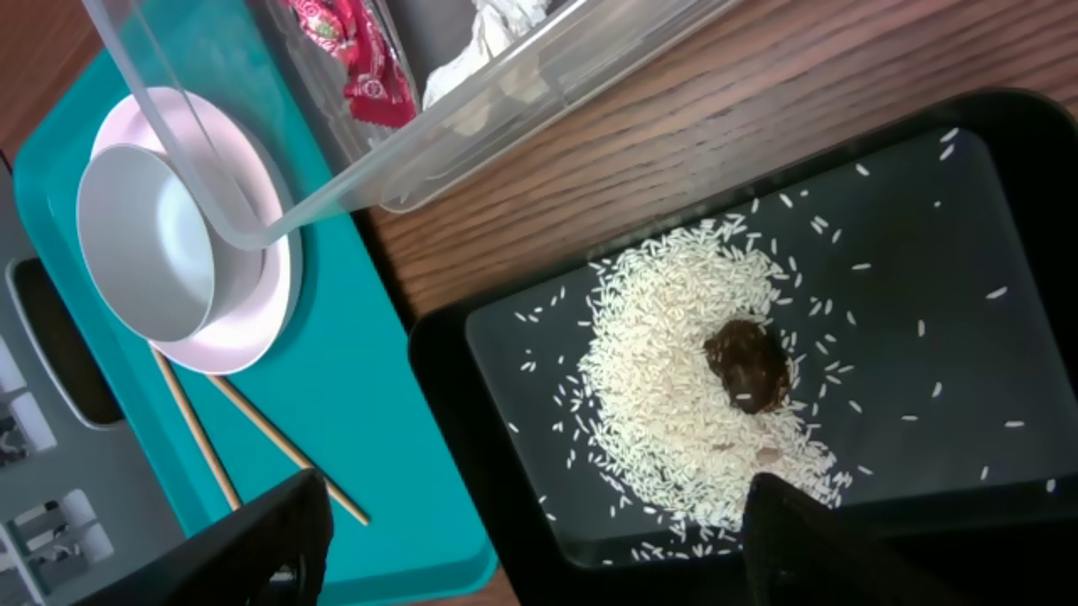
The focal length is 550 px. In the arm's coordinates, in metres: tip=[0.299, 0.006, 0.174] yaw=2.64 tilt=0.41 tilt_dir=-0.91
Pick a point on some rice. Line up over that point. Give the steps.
Rice: pixel (686, 285)
Where the gripper would land: (677, 281)
Error right in the picture ≈ 0.004 m
Error up in the picture ≈ -0.001 m
Picture right, in the arm's axes = (cos(yaw), sin(yaw)) = (cos(2.64), sin(2.64)) = (-0.877, 0.481)
Picture up, in the arm's axes = (-sin(yaw), cos(yaw)) = (-0.481, -0.877)
Move = error right × picture right + error up × picture up = 0.004 × (-0.877, 0.481) + (-0.001) × (-0.481, -0.877) = (-0.003, 0.003) m
New position = tip + move = (0.299, 0.006) + (-0.003, 0.003) = (0.296, 0.009) m
Length of the move = √((-0.003)² + 0.003²) = 0.004 m
Lined up already (within 0.02 m)? 0.004 < 0.02, so yes
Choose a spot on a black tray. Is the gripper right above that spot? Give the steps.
Black tray: pixel (1008, 371)
Where the gripper would land: (677, 281)
Error right in the picture ≈ 0.130 m
Error up in the picture ≈ -0.023 m
Picture right, in the arm's axes = (cos(yaw), sin(yaw)) = (cos(2.64), sin(2.64)) = (-0.877, 0.481)
Picture up, in the arm's axes = (-sin(yaw), cos(yaw)) = (-0.481, -0.877)
Move = error right × picture right + error up × picture up = 0.130 × (-0.877, 0.481) + (-0.023) × (-0.481, -0.877) = (-0.103, 0.083) m
New position = tip + move = (0.299, 0.006) + (-0.103, 0.083) = (0.196, 0.089) m
Length of the move = √((-0.103)² + 0.083²) = 0.132 m
Lined up (within 0.02 m)? 0.132 ≥ 0.02, so no
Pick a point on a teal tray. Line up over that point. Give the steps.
Teal tray: pixel (330, 386)
Where the gripper would land: (677, 281)
Error right in the picture ≈ -0.217 m
Error up in the picture ≈ -0.091 m
Picture right, in the arm's axes = (cos(yaw), sin(yaw)) = (cos(2.64), sin(2.64)) = (-0.877, 0.481)
Picture up, in the arm's axes = (-sin(yaw), cos(yaw)) = (-0.481, -0.877)
Move = error right × picture right + error up × picture up = -0.217 × (-0.877, 0.481) + (-0.091) × (-0.481, -0.877) = (0.234, -0.025) m
New position = tip + move = (0.299, 0.006) + (0.234, -0.025) = (0.533, -0.019) m
Length of the move = √(0.234² + (-0.025)²) = 0.235 m
Lined up already (within 0.02 m)? 0.235 ≥ 0.02, so no
